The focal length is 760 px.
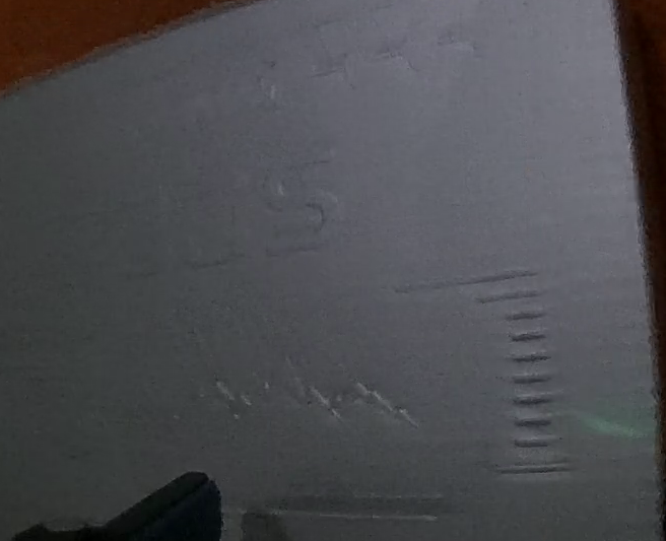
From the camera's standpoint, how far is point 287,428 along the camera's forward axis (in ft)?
0.49

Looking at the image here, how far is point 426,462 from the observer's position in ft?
0.44

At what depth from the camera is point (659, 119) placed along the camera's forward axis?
6.74 inches

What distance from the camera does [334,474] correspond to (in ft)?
0.47

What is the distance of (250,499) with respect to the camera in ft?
0.49

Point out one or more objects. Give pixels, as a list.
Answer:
- sheet (246,252)
